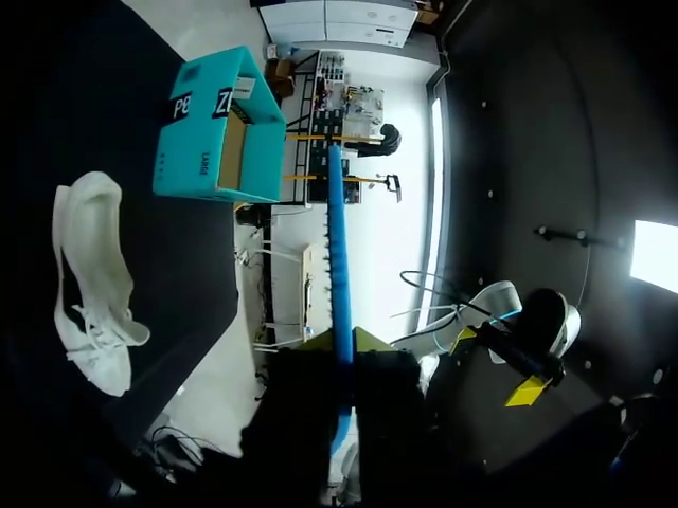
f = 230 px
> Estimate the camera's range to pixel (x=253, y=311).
9.2 feet
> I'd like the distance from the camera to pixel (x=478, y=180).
9.6 feet
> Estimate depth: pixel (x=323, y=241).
10.6 feet
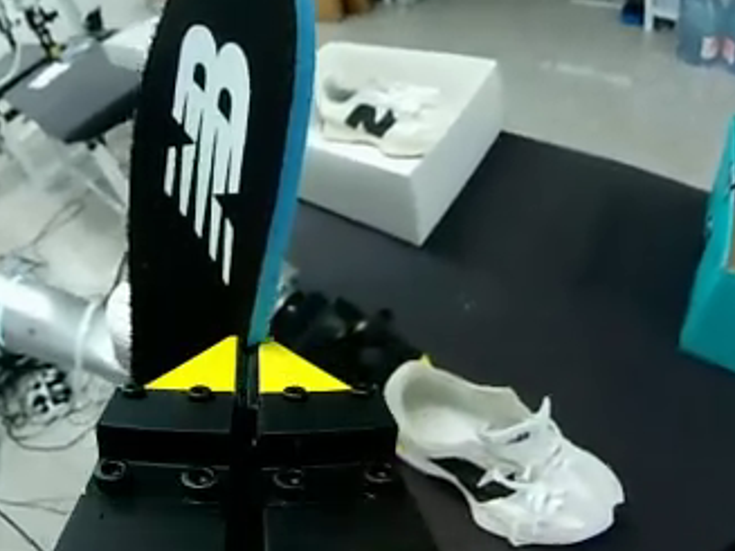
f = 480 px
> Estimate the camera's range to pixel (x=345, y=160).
2.1 feet
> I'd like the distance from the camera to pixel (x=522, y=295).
2.0 feet
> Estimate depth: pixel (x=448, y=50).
8.6 feet
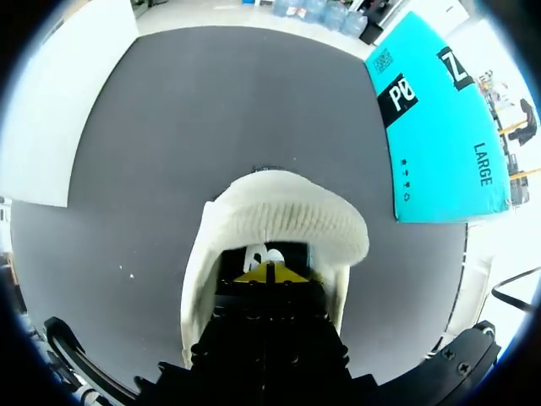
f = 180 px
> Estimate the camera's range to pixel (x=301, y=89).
0.6 feet
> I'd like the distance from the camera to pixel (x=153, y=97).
0.5 feet
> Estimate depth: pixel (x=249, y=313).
0.2 feet
